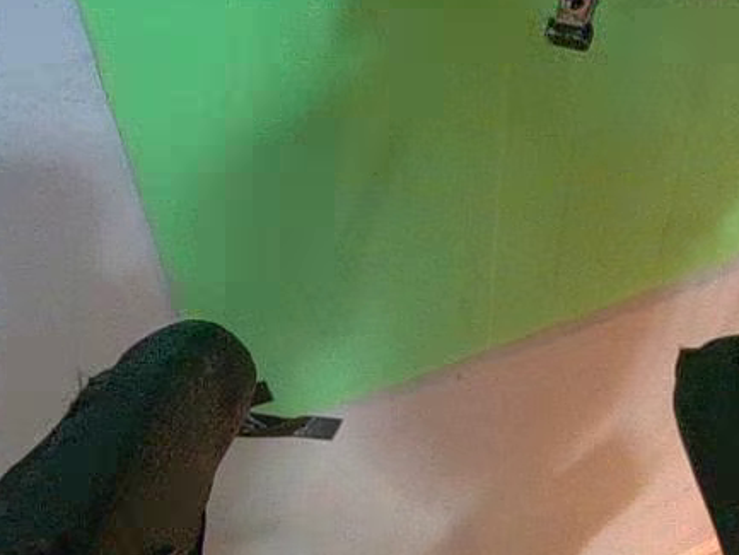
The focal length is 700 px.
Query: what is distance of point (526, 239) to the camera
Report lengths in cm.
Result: 37.7
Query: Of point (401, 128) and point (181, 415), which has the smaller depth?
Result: point (181, 415)
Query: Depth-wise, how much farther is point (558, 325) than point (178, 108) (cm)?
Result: 17.0
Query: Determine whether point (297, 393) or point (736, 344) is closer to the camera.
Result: point (736, 344)
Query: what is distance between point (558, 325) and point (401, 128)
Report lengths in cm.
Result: 19.1
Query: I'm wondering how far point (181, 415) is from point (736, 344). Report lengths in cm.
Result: 6.9
